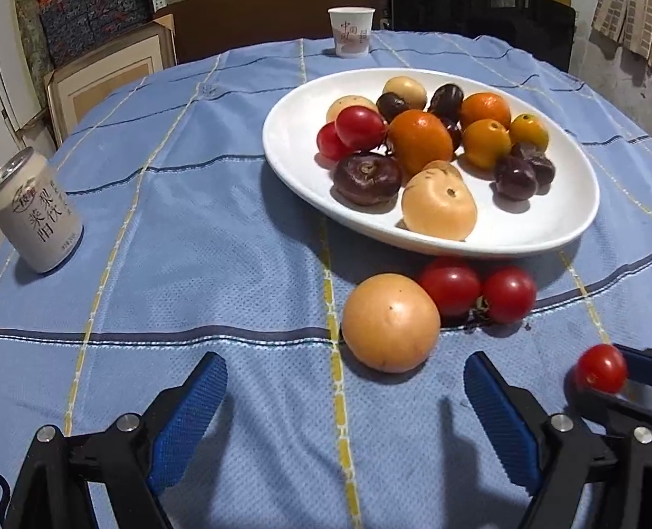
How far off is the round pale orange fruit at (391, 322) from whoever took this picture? Roughly 12.7 cm from the viewpoint.
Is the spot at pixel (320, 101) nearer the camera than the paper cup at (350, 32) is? Yes.
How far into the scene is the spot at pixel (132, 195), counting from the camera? Approximately 24.2 cm.
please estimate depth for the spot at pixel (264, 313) Estimated at 16.3 cm.
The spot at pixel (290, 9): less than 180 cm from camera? Yes.
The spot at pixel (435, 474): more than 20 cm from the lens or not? No.
